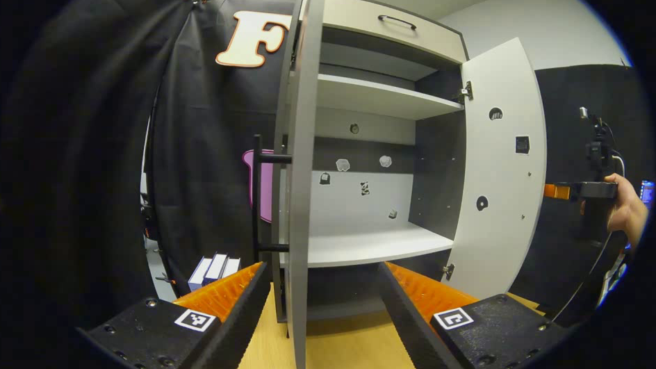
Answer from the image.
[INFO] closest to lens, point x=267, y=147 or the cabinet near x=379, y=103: the cabinet near x=379, y=103
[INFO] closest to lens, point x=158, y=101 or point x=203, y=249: point x=158, y=101
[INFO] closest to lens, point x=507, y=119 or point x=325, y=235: point x=507, y=119
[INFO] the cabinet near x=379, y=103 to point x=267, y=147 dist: 391 millimeters
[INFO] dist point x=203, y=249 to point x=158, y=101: 616 millimeters
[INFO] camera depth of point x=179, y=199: 622 millimeters
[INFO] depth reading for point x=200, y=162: 660 millimeters
